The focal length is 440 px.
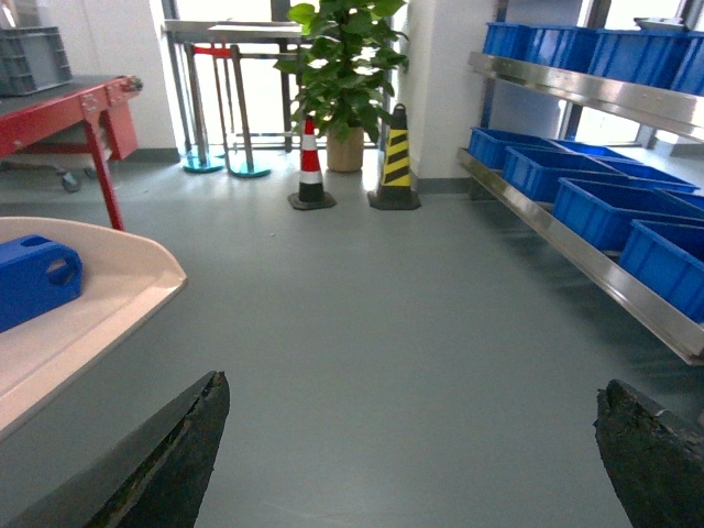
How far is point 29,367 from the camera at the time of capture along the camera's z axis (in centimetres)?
26.5

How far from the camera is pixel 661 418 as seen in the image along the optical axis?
0.080 m

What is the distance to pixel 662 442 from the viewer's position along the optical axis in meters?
0.077

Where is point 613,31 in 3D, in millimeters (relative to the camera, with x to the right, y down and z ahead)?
(884, -840, 1530)

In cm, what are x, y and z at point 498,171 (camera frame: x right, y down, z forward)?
(77.0, -55.9, 244.1)

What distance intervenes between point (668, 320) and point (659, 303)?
0.061 m

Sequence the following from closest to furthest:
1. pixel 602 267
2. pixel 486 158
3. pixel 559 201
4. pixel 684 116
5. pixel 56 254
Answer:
pixel 56 254, pixel 684 116, pixel 602 267, pixel 559 201, pixel 486 158

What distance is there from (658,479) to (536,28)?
92.16 inches

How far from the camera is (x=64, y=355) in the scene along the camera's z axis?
10.21 inches

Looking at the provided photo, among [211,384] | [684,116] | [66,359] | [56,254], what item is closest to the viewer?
[211,384]

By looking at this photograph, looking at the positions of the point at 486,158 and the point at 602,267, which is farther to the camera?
the point at 486,158

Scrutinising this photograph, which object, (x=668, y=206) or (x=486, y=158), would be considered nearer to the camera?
(x=668, y=206)

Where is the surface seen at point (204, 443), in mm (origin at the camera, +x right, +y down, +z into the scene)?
(-31, 34, 87)

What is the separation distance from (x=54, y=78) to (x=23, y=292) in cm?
204.9

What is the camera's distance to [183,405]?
0.280ft

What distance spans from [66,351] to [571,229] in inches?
74.19

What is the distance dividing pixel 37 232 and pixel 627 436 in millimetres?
385

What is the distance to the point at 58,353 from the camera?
274 millimetres

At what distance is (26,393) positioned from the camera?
0.771ft

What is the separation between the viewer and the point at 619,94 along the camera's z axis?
1486 millimetres

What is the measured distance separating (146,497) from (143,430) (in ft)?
0.043

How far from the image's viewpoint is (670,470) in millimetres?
76

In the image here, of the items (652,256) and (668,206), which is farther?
(668,206)
